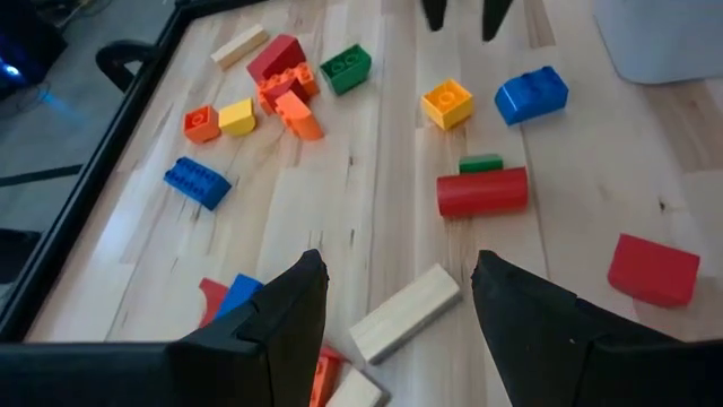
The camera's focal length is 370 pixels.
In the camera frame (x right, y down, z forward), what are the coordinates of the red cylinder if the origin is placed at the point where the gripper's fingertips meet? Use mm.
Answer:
71, -29, 146
